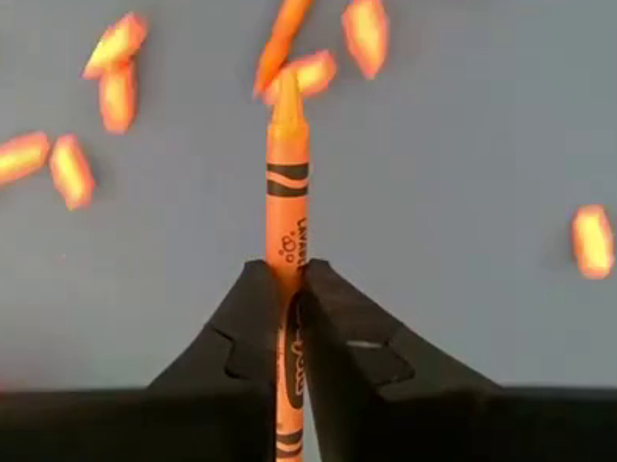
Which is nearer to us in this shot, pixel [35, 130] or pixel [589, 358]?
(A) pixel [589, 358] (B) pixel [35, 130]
B
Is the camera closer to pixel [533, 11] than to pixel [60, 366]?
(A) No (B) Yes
B
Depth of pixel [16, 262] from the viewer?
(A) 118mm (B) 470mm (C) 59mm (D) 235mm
D
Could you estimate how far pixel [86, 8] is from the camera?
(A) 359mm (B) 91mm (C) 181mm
C
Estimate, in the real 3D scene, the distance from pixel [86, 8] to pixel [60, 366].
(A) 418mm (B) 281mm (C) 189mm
C
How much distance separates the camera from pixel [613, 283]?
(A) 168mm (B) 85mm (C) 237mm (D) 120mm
C
